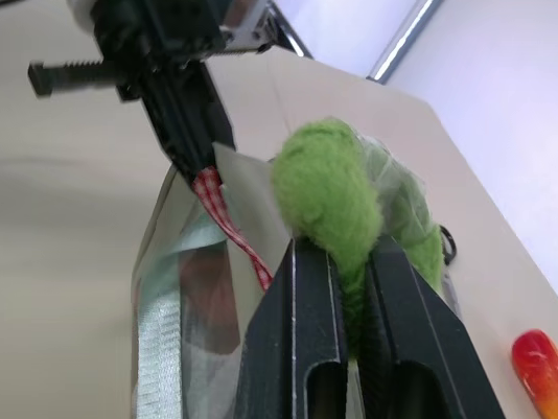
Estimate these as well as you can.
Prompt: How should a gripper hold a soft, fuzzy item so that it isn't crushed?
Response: With a gentle, light grip

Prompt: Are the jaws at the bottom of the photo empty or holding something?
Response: Holding something fuzzy

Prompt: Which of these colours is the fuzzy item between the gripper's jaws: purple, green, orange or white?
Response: Green

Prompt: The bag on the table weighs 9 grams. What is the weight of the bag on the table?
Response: The bag weighs 9 grams.

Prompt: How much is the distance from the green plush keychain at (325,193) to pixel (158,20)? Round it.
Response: 14 cm

